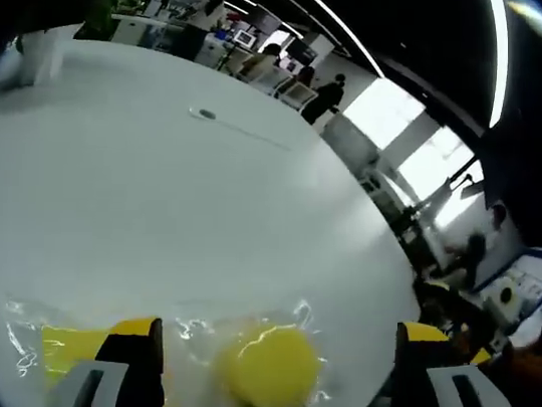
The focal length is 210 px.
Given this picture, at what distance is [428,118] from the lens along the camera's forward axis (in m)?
3.58

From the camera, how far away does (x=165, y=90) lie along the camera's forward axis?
40.3cm

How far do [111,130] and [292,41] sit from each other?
3.54 metres

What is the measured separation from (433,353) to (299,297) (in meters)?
0.20

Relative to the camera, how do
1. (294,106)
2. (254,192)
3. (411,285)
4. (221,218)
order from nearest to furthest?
(221,218) < (254,192) < (411,285) < (294,106)

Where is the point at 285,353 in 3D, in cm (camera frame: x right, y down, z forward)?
(1.0, 11.5, 13.5)

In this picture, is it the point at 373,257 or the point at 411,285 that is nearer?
the point at 373,257

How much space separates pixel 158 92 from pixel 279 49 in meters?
2.44

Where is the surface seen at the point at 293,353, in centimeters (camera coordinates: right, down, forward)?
(1.7, 11.8, 13.8)

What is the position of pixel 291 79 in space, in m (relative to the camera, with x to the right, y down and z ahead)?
(0.257, -1.679, 2.526)

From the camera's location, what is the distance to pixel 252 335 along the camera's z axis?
0.461 feet

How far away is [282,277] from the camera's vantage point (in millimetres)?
248

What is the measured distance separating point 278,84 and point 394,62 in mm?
3102

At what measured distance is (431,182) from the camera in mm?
3538

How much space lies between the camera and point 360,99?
4758mm

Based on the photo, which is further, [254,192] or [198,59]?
[198,59]

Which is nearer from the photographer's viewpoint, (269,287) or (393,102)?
(269,287)

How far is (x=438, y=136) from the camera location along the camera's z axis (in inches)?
134.93

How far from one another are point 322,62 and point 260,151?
674.4 centimetres

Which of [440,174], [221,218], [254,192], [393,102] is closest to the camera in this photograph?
[221,218]

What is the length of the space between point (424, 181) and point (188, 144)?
15.599 ft

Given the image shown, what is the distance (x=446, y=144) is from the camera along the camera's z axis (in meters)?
3.29

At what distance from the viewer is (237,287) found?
20.2 cm
